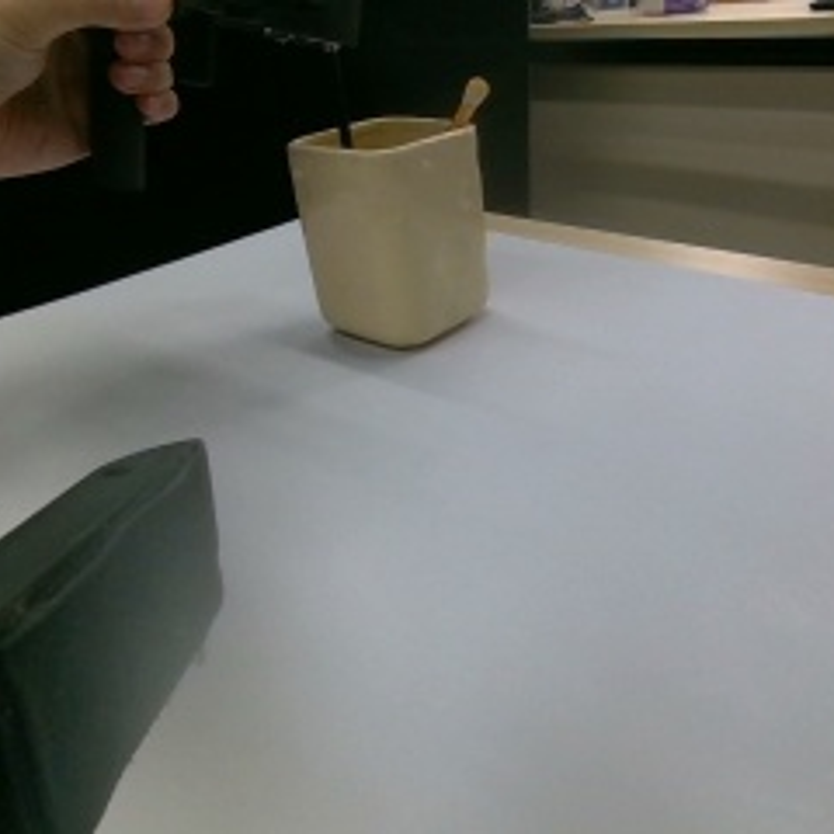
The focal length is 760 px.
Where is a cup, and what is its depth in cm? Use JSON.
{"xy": [390, 199], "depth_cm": 37.8}
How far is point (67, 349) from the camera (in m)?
0.471
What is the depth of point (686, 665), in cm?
22.3
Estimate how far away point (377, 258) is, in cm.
39.5
